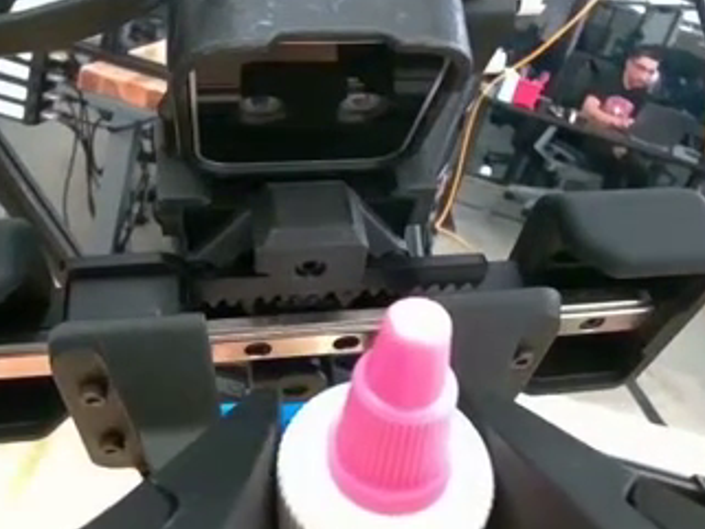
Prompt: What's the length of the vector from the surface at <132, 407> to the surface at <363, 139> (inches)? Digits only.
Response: 3

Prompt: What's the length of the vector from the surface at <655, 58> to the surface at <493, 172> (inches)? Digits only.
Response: 41

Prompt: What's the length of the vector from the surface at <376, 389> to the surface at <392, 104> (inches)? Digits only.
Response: 3

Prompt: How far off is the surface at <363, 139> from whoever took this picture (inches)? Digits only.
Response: 6

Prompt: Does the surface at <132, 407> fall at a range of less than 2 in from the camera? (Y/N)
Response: N

